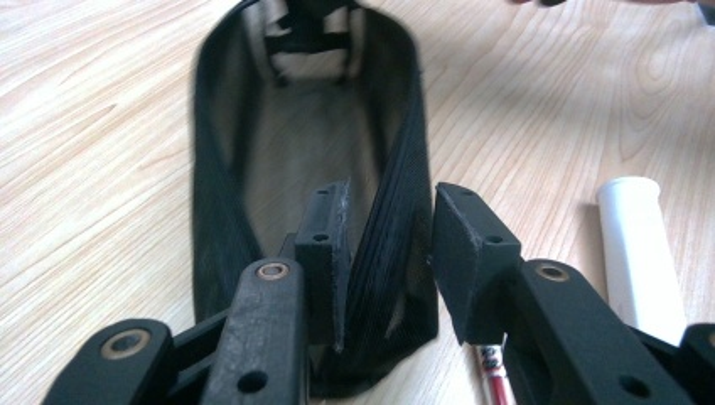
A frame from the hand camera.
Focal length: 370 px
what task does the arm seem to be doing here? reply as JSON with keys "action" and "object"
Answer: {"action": "gripping the edge", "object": "black pouch"}
How far is the white tube seen at (641,253) from where the picture was taken, in mm?
Answer: 157 millimetres.
what is distance of the red pen seen at (491,372) to the camera
(in mm)
Answer: 140 millimetres.
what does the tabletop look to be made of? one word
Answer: Wood
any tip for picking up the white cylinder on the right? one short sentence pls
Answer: Close the jaws across its narrow width and grip gently so it doesn't roll away.
